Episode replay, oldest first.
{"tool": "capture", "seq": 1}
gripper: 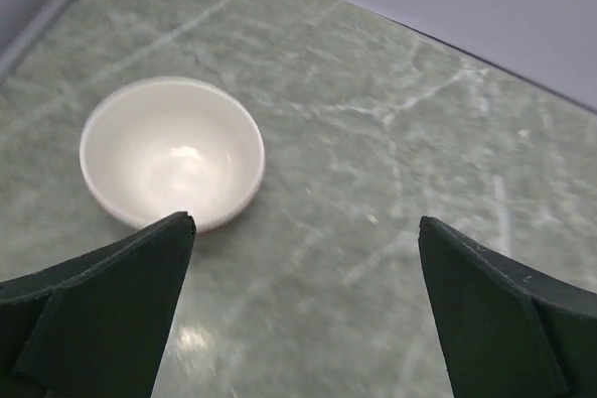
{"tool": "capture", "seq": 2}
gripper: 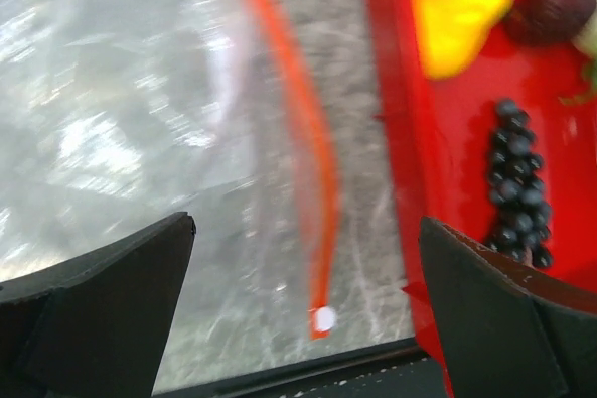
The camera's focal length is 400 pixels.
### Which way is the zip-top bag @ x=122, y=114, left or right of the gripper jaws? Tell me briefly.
Left, as far as I can tell.

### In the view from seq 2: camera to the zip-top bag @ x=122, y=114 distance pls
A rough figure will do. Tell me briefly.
About 26cm from the camera.

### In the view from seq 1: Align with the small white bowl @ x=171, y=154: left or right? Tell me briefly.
Hmm, left.

